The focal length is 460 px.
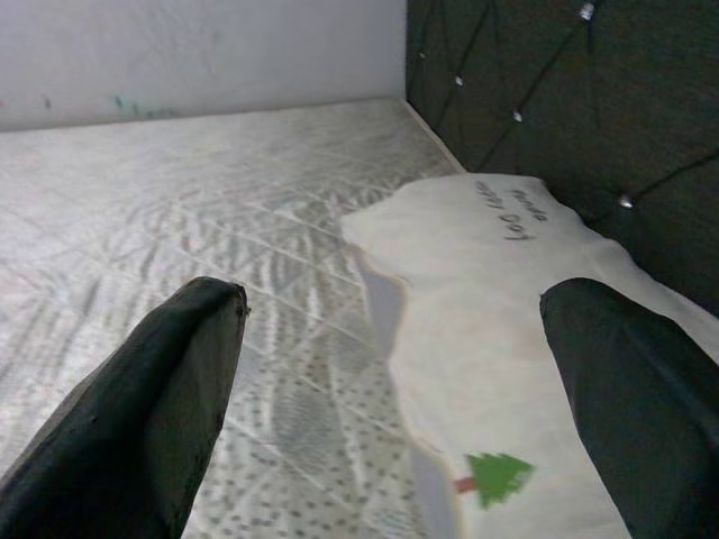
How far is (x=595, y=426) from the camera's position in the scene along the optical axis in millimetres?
86

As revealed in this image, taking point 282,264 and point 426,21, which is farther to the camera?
point 426,21

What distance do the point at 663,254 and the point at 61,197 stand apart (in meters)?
1.08

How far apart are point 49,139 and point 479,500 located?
4.519 feet

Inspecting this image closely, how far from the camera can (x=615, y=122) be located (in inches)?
21.77

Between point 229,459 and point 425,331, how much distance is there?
9.93 inches

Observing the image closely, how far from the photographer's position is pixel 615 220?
576mm

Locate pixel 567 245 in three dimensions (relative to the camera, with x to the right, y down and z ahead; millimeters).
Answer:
(220, -22, 488)

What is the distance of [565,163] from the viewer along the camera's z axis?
0.66m

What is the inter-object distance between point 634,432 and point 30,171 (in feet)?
4.33

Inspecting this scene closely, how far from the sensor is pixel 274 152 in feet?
3.66

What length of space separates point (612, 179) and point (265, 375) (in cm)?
49.8

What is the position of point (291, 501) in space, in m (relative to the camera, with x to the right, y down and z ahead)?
(-0.069, 0.235, 0.458)

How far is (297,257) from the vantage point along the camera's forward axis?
0.78 m

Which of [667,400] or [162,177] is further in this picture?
[162,177]

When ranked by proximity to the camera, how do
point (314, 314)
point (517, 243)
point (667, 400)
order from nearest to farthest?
1. point (667, 400)
2. point (517, 243)
3. point (314, 314)

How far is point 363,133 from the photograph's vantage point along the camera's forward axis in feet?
3.90

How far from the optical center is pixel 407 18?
1265 mm

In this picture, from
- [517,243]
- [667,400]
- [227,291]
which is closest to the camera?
[667,400]

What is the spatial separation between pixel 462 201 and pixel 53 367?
0.57m

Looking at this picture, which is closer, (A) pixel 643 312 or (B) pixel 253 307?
(A) pixel 643 312

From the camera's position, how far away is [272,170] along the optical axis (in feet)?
3.41

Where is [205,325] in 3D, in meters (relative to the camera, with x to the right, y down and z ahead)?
(-0.027, 0.010, 0.079)
